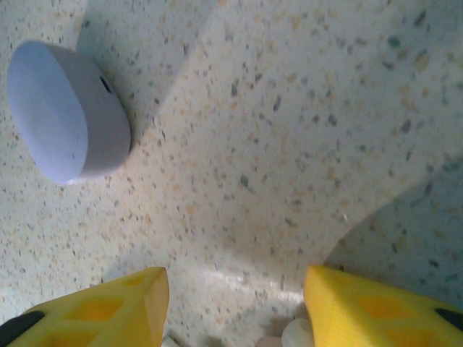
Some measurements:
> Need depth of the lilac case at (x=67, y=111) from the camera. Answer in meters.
0.100 metres.
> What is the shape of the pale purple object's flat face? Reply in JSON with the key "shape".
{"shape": "rounded oval"}
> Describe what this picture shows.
A small, smooth, pale lilac object sits on a light speckled surface, with the yellow fingers of a gripper reaching in from the bottom edge.
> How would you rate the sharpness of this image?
It is somewhat soft and grainy, though the main things in it are still easy to make out.
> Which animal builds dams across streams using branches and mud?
The beaver
